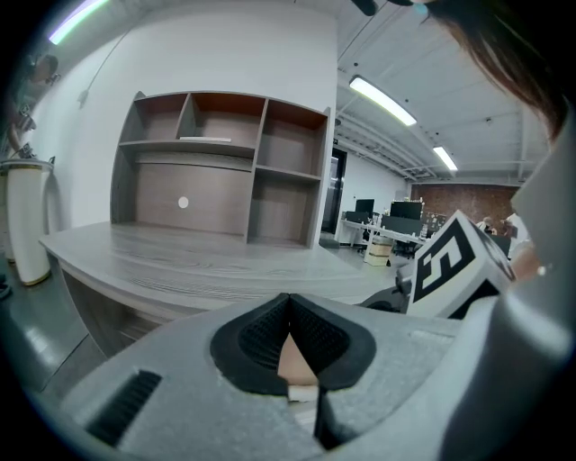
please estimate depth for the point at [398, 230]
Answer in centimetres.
approximately 191.8 centimetres
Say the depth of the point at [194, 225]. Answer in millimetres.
approximately 528 millimetres
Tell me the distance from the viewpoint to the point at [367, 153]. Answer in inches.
approximately 125.0 inches
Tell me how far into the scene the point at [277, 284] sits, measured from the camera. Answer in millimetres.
approximately 250 millimetres
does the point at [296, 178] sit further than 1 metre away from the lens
no
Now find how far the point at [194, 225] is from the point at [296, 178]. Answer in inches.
approximately 18.9 inches
